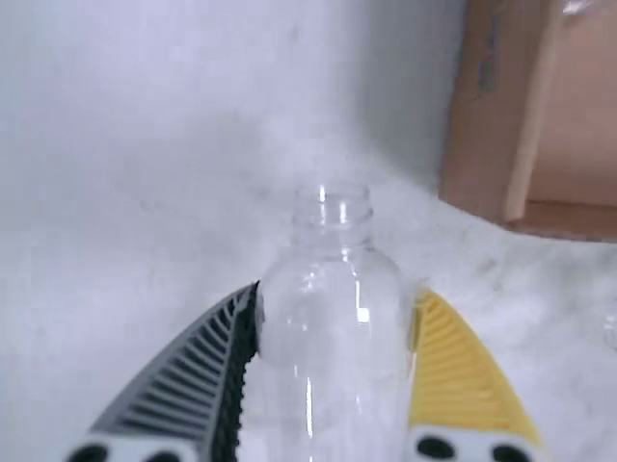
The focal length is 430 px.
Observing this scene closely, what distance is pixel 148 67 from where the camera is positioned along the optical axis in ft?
0.46

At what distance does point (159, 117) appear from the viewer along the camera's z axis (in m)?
0.14

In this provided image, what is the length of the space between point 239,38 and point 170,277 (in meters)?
0.09

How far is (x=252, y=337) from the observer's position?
0.12m

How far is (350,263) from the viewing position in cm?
12.9

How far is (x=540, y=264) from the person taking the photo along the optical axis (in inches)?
6.15

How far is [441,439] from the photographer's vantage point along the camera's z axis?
75mm

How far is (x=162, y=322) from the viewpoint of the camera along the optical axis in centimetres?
16.0

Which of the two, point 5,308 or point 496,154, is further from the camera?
point 5,308

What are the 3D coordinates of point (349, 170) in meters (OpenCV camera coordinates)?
(0.014, -0.022, 0.149)

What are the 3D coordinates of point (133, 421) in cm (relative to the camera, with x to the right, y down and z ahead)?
(-3.2, 3.4, 7.9)

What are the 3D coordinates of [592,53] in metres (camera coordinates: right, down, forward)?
(0.091, -0.058, 0.139)

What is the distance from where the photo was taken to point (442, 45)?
0.14 metres

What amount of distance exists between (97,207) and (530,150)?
13.4 centimetres

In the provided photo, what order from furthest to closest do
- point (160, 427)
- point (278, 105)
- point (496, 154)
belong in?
point (278, 105) → point (496, 154) → point (160, 427)

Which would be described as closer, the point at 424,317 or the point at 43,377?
the point at 424,317

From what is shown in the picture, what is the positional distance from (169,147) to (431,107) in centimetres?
8.8

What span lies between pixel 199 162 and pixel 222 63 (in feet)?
0.11

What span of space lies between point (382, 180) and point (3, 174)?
5.10 inches

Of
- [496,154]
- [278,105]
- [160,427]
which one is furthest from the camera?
[278,105]

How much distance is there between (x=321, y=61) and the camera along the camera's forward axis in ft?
0.46

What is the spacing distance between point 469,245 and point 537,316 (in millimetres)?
38

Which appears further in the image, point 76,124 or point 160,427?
point 76,124
